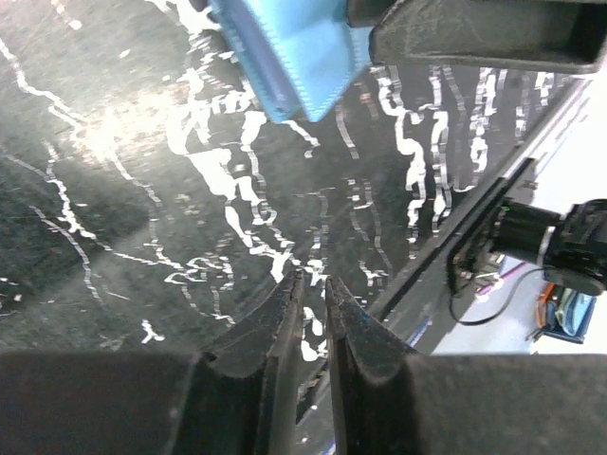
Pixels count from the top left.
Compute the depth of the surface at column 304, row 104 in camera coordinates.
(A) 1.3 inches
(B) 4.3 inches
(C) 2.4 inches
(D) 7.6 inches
(D)
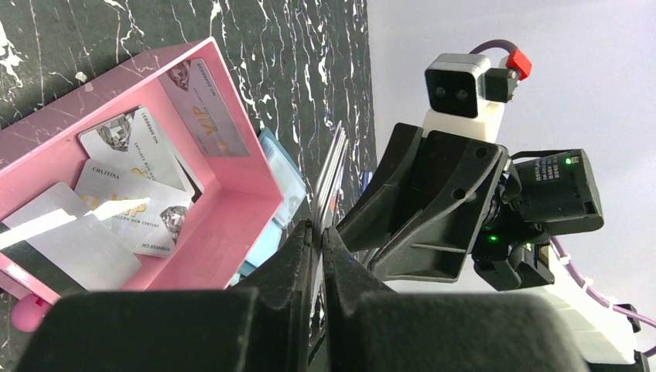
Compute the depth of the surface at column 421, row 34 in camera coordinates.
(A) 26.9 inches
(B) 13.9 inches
(A)
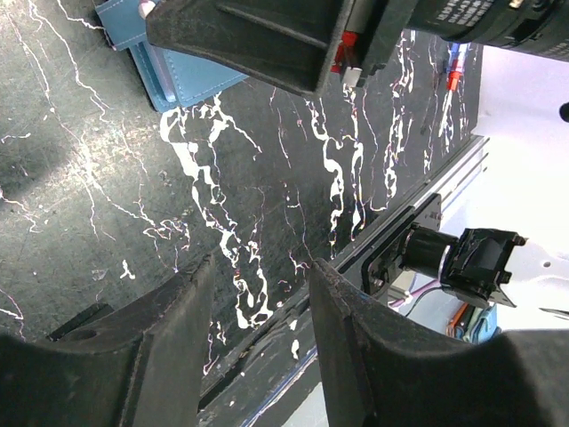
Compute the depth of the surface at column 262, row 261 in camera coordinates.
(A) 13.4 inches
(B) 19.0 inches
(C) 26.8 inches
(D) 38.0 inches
(A)
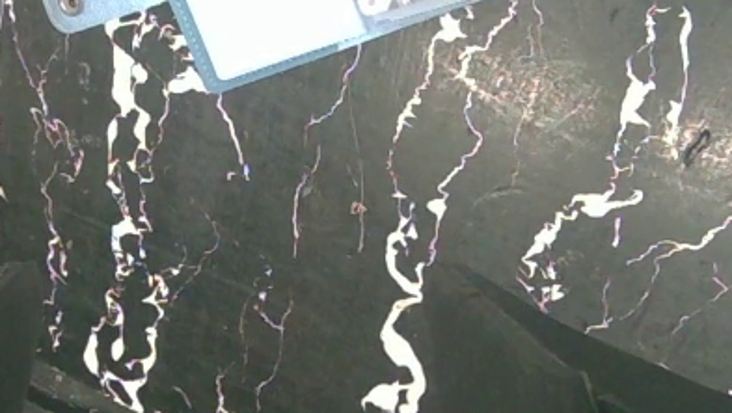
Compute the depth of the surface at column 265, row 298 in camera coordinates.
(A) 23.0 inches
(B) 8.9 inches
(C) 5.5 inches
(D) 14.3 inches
(D)
